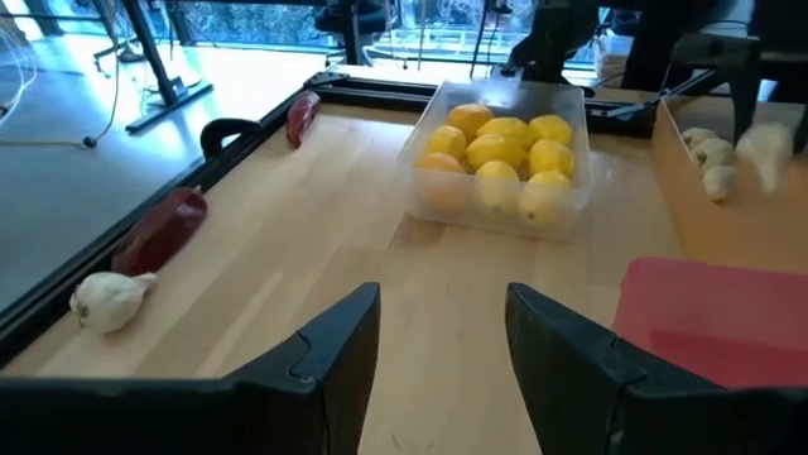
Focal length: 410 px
My fingers vs the round yellow lemon at pixel column 551, row 128: how far apart, left to right (cm)? Answer: 16.4 centimeters to the right
what is distance of the round yellow lemon at pixel column 551, row 128 to the camera
Answer in cm. Answer: 49.8 centimeters
Find the left/right offset of the garlic bulb at pixel column 107, row 296 relative to the tips of the gripper. Answer in cm. Answer: 24.4 centimeters to the left
In the eye-in-hand camera, how far vertically is the round yellow lemon at pixel column 551, row 128 from the gripper's approach line (cm)? Answer: 0.4 centimeters up
Report the depth value at the garlic bulb at pixel column 107, row 296. Answer in cm. Answer: 31.5 centimeters
